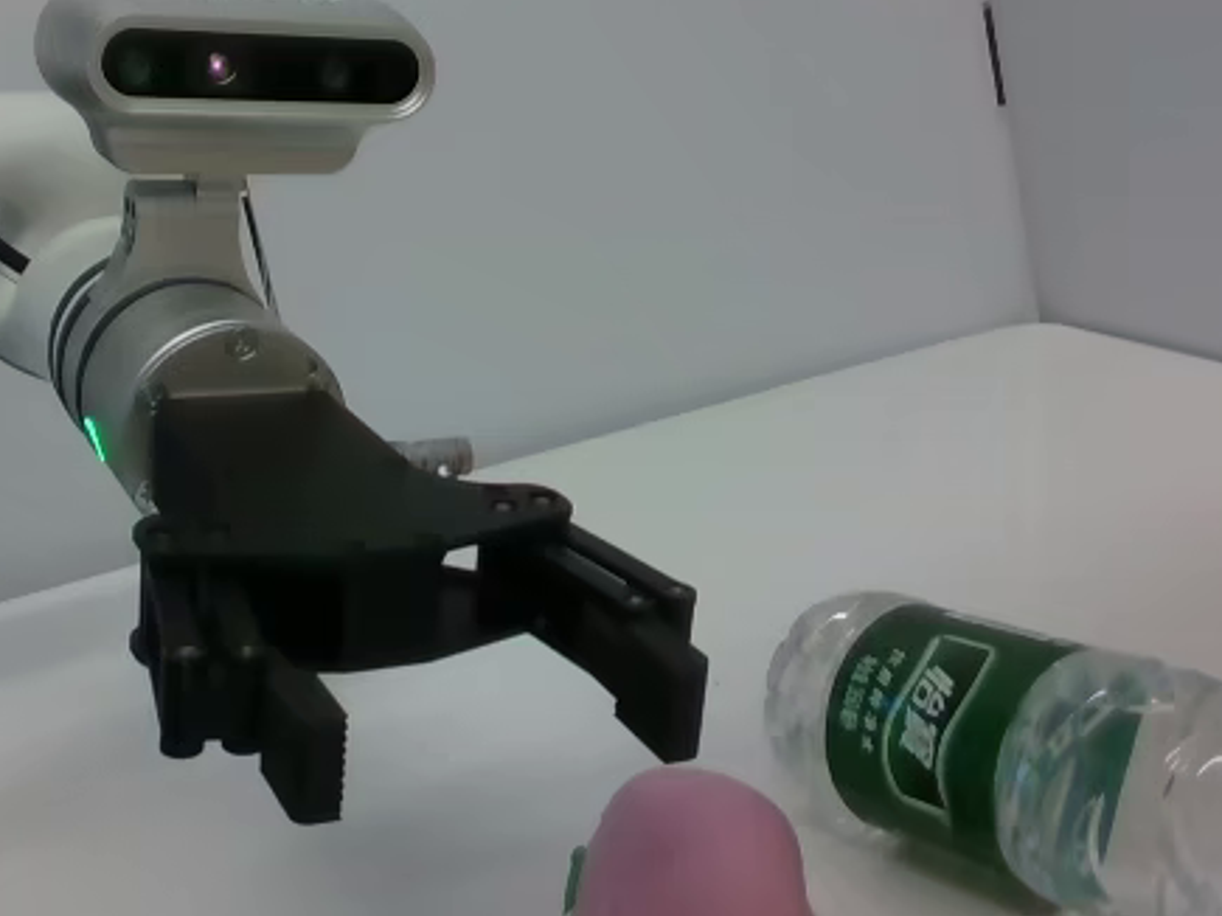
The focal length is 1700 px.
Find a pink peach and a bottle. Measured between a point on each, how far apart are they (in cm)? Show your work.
Pink peach: pixel (689, 894), depth ~ 37.4 cm
Bottle: pixel (1046, 771), depth ~ 38.2 cm
Difference across the image ~ 8.4 cm
Depth difference = 38.2 - 37.4 = 0.8 cm
Straight-line distance = sqrt(difference across the image**2 + depth difference**2) = sqrt(8.4**2 + 0.8**2) = 8.4 cm
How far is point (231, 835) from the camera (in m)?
0.54
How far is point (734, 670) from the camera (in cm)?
57.9
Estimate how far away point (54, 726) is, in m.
0.66
